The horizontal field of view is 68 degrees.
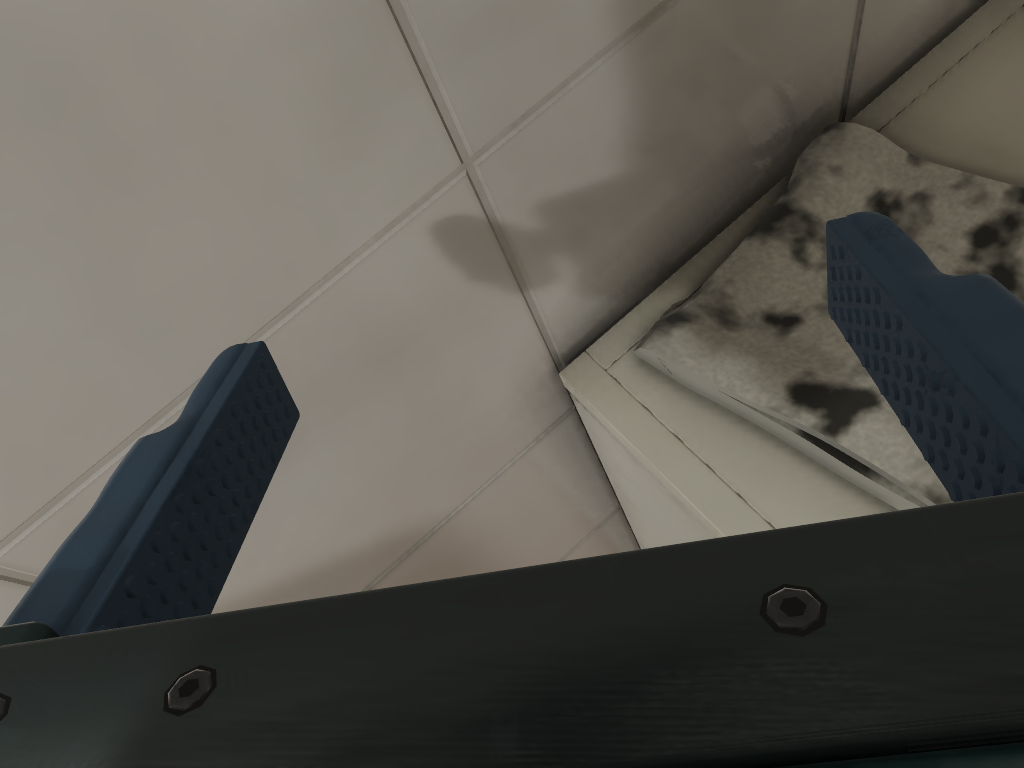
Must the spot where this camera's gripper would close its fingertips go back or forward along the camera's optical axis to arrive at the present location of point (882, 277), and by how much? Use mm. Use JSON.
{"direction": "back", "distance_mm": 35}

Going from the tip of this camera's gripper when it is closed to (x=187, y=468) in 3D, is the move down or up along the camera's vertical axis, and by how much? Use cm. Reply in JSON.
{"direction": "down", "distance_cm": 2.5}

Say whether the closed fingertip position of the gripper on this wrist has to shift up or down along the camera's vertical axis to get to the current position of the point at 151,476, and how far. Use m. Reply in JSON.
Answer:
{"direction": "down", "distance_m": 0.026}

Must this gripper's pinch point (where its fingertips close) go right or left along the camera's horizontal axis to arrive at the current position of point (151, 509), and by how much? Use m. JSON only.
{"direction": "left", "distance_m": 0.060}

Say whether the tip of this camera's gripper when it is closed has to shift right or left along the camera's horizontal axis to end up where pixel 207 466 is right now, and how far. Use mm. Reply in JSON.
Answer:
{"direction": "left", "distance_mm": 56}

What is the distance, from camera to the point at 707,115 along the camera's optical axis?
1.082 feet

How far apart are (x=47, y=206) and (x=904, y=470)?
30.2 cm

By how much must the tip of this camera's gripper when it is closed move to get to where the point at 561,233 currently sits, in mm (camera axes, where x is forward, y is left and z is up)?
(167, -15, 52)

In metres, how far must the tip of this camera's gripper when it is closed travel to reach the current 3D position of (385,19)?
0.11

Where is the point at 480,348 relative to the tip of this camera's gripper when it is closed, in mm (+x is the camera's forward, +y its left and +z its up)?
(185, 19, 4)

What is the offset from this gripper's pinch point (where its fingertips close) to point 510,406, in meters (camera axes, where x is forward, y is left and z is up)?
(0.237, 0.006, -0.023)

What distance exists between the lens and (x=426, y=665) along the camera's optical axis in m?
0.06

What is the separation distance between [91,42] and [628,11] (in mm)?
170

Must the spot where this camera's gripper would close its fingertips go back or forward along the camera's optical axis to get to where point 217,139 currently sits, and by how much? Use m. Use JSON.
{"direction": "forward", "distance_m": 0.045}

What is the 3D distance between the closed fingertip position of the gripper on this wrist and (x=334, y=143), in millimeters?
106

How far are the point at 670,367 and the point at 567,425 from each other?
10.8 cm

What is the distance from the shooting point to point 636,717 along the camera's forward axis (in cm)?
5.3

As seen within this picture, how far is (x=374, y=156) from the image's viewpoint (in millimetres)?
232

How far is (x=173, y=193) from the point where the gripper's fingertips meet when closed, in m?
0.11

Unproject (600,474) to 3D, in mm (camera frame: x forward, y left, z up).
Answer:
(538, -63, -64)
